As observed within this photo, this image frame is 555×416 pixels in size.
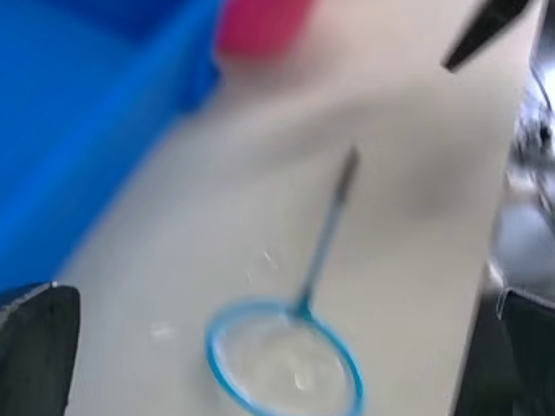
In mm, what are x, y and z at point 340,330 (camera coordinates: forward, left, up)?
(294, -29, -58)

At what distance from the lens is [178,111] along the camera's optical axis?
35.8 cm

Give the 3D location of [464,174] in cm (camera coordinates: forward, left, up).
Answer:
(39.4, -11.4, 2.0)

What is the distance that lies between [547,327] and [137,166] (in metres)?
0.272

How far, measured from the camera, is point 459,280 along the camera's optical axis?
1.096ft

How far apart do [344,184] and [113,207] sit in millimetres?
128

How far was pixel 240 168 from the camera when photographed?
355 mm

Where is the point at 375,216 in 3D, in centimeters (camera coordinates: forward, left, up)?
(35.2, -5.3, -0.6)

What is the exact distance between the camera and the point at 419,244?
0.345m

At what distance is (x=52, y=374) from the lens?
0.083m

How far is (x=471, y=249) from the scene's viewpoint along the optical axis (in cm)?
35.1

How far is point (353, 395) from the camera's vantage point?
273mm

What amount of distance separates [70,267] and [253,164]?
118mm

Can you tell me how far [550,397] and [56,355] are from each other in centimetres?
6.7

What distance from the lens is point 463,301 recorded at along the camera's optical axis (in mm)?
325

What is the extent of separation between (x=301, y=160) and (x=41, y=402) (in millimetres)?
300

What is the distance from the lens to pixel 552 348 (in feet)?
0.272
